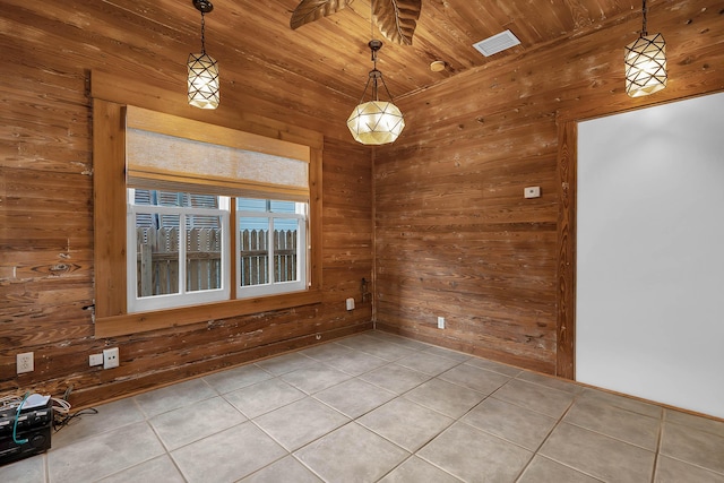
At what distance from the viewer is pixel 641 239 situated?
8.39 feet

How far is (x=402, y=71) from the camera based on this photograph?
3539mm

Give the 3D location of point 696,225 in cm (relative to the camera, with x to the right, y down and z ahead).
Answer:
(231, -11, 235)

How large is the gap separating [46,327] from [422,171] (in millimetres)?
3560

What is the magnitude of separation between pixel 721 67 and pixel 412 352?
129 inches

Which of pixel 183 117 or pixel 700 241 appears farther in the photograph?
pixel 183 117

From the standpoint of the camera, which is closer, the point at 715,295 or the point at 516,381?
the point at 715,295

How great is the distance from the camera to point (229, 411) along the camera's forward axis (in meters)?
2.38

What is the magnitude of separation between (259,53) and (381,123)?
1.72 m

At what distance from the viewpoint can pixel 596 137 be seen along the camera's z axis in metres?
2.75

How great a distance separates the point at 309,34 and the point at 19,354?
313 cm

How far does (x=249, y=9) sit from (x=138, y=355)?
2.78 meters

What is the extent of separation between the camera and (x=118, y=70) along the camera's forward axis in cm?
255

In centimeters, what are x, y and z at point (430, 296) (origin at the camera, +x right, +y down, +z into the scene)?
(78, 63, 387)

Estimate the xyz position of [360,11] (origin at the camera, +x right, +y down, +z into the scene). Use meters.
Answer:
(-0.01, -1.75, 2.60)

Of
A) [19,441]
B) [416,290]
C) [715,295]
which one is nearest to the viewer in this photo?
[19,441]

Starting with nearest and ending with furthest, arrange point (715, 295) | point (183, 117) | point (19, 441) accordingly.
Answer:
point (19, 441) → point (715, 295) → point (183, 117)

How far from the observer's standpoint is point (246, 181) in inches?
128

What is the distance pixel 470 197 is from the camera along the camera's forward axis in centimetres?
353

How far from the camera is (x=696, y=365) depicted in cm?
235

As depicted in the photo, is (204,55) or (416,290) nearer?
(204,55)

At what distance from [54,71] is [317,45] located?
1943mm

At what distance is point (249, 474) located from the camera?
5.70 feet
